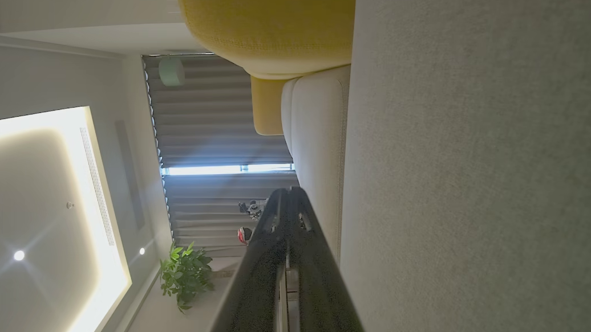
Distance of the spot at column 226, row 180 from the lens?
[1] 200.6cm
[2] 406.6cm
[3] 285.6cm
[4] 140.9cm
[2]
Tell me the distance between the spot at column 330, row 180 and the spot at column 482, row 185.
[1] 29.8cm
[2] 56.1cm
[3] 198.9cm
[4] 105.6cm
[2]
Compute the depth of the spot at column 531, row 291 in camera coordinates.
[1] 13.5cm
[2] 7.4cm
[1]
